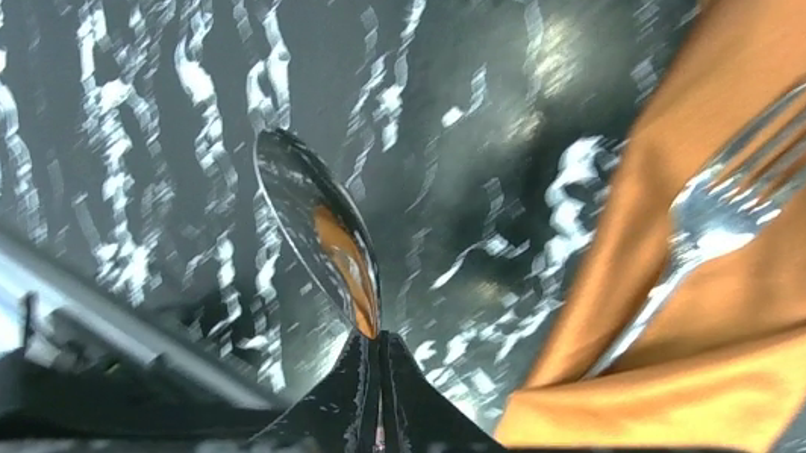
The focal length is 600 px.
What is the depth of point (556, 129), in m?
0.226
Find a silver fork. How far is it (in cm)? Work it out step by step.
Position in the image: (718, 212)
Endpoints: (679, 195), (733, 250)
Span in pixels = √((733 − 679)² + (250 − 195)²) = 77 px
True span ≈ 2.6 cm
Distance = focal length × true span ÷ span in pixels = 600 × 2.6 ÷ 77 = 20.3 cm
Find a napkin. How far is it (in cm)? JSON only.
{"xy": [729, 361], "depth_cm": 20.3}
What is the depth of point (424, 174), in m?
0.266
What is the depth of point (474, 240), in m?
0.263
